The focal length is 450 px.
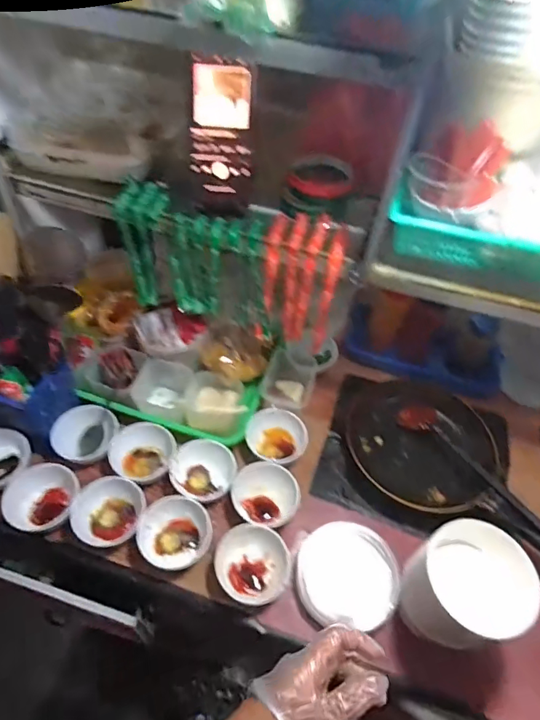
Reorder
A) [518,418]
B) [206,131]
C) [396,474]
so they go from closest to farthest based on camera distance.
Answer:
[206,131] < [396,474] < [518,418]

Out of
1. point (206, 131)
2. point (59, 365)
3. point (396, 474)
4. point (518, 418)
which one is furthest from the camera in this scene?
point (518, 418)

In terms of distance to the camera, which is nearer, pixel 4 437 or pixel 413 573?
pixel 413 573

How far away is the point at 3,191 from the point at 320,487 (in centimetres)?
61.0

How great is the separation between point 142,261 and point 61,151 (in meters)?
0.16

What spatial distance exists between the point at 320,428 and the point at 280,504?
0.15 metres

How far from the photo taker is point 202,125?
1.621 feet

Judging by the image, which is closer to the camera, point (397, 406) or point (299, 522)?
point (299, 522)

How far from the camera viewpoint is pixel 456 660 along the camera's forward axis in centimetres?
59.5

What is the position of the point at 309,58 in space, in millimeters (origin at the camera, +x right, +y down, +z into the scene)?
(34, -259, 386)

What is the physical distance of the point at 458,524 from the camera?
0.49m

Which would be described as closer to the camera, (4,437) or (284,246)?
(284,246)

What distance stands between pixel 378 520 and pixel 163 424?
359 mm

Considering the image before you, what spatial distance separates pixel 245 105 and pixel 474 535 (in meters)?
0.53

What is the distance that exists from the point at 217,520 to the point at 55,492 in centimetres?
24.4

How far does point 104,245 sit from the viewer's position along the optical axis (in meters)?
0.79

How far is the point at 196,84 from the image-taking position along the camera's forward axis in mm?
479

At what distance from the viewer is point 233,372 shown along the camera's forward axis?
28.19 inches

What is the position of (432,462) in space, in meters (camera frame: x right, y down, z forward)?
(0.265, 0.168, 0.734)

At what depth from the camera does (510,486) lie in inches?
28.77

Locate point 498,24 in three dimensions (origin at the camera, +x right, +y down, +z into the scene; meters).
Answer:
(0.221, -0.324, 0.434)

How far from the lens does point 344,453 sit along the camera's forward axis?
741mm

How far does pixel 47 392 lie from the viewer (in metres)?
0.64
